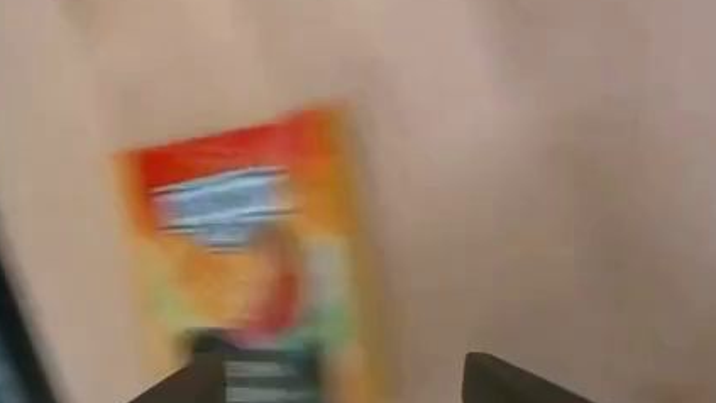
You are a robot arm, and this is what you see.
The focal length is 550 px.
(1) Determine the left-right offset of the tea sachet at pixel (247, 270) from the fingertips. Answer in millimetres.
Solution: Left 22 millimetres.
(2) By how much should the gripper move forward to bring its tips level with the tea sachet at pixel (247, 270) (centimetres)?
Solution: 2.6 centimetres.
